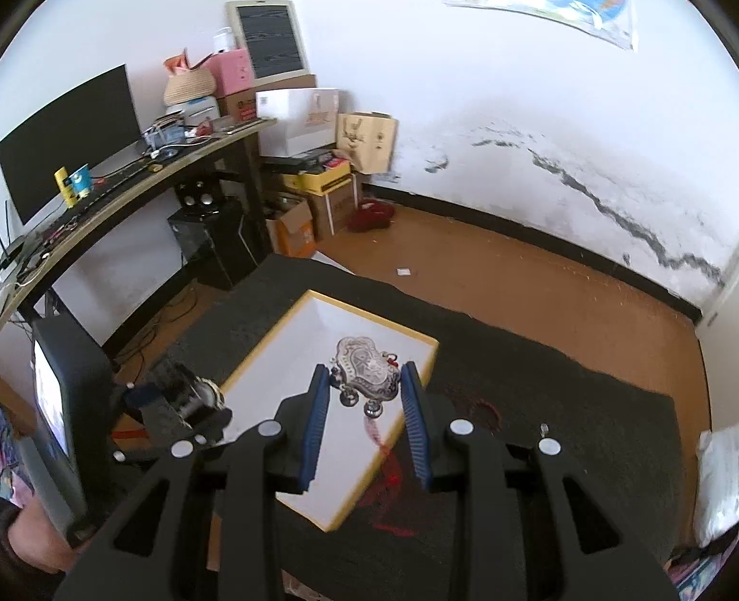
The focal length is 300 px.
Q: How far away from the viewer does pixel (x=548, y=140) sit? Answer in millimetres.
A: 1065 millimetres.
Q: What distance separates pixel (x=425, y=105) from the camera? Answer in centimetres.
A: 126.5 centimetres.
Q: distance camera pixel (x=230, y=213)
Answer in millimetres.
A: 1066 millimetres.
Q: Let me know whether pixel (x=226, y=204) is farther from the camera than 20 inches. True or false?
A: True.
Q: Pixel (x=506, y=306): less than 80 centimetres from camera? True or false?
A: False.
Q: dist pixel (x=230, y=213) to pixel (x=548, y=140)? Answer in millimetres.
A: 1490 millimetres.
